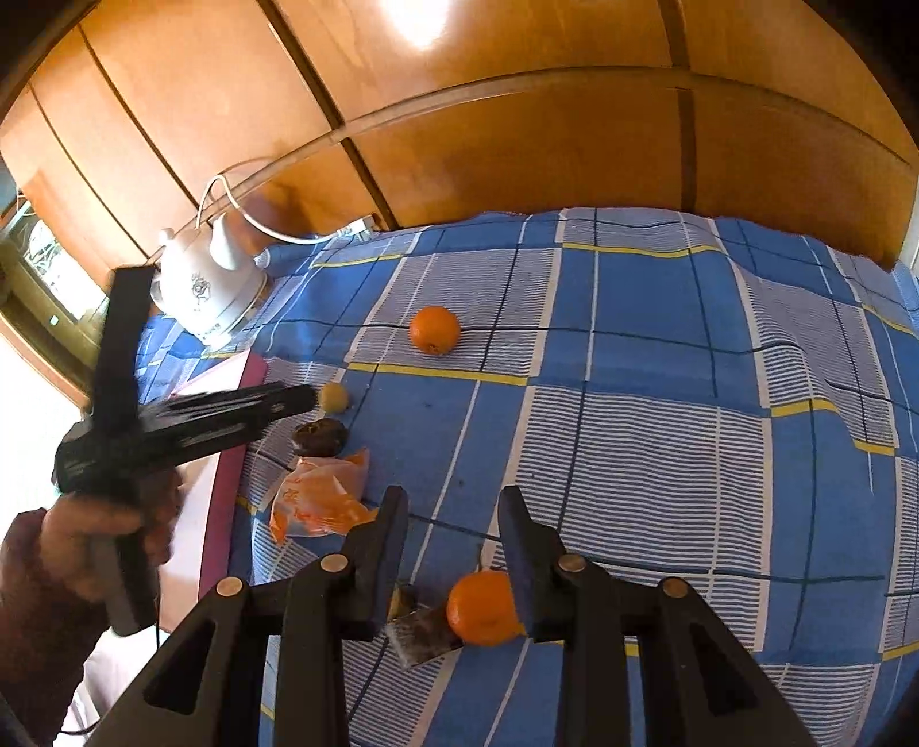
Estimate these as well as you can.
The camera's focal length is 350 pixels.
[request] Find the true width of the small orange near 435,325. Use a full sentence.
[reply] To fit around the small orange near 435,325, the fingers should spread 3.9 cm.
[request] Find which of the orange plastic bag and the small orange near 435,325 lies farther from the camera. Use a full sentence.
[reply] Of the orange plastic bag and the small orange near 435,325, the one farther from the camera is the small orange.
